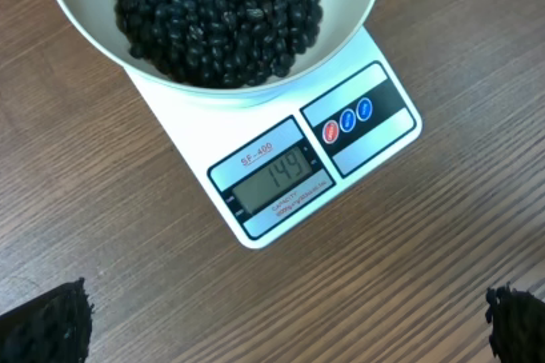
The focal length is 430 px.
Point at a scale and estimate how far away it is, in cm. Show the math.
Position in the image: (277, 154)
Opposite edges: (190, 165), (374, 42)
Size in pixels = sqrt((374 - 190)^2 + (165 - 42)^2) = 221 px
True size ≈ 15.0 cm
Distance from the camera = focal length * true size / size in pixels = 430 * 15.0 / 221 = 29.2 cm
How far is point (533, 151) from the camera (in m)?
0.336
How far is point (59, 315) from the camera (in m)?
0.083
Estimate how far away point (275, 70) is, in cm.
26.1
